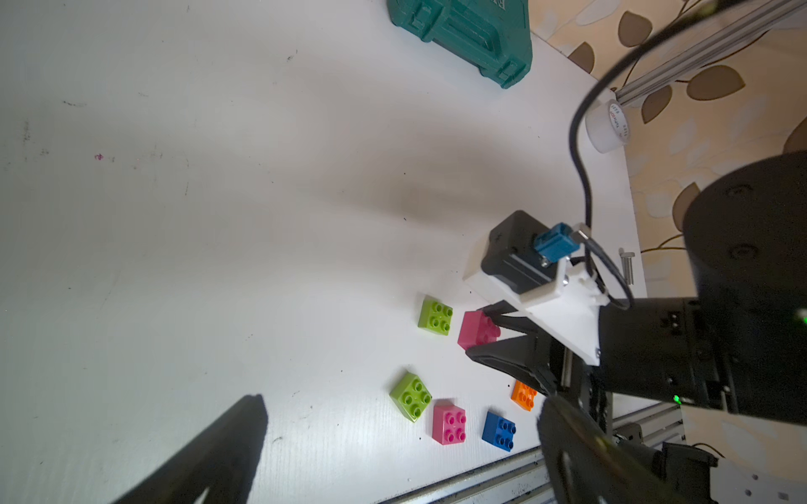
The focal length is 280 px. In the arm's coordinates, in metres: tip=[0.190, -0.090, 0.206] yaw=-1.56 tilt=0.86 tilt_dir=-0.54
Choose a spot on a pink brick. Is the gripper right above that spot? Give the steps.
Pink brick: at (449, 415)
Where the gripper would land: (290, 355)
Offset right in the picture: about 0.168 m
Offset up in the picture: about -0.067 m
Picture right, in the arm's axes = (cos(yaw), sin(yaw)) = (cos(-1.56), sin(-1.56)) = (0.011, -1.000)
Picture up, in the arm's axes = (-sin(yaw), cos(yaw)) = (1.000, 0.011)
Move = offset right * picture right + offset up * picture up = 0.168 * (0.011, -1.000) + (-0.067) * (1.000, 0.011) = (-0.065, -0.169) m
New position = tip + move = (0.190, -0.090) + (-0.065, -0.169) = (0.125, -0.259) m
Length of the move = sqrt((-0.065)^2 + (-0.169)^2) = 0.181 m
Lined up (within 0.02 m)? 0.181 >= 0.02, so no
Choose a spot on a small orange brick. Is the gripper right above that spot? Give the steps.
Small orange brick: at (528, 403)
Where the gripper would land: (290, 355)
Offset right in the picture: about 0.312 m
Offset up in the picture: about -0.074 m
Picture right, in the arm's axes = (cos(yaw), sin(yaw)) = (cos(-1.56), sin(-1.56)) = (0.011, -1.000)
Picture up, in the arm's axes = (-sin(yaw), cos(yaw)) = (1.000, 0.011)
Move = offset right * picture right + offset up * picture up = 0.312 * (0.011, -1.000) + (-0.074) * (1.000, 0.011) = (-0.071, -0.313) m
New position = tip + move = (0.190, -0.090) + (-0.071, -0.313) = (0.119, -0.403) m
Length of the move = sqrt((-0.071)^2 + (-0.313)^2) = 0.321 m
Lined up (within 0.02 m)? 0.321 >= 0.02, so no
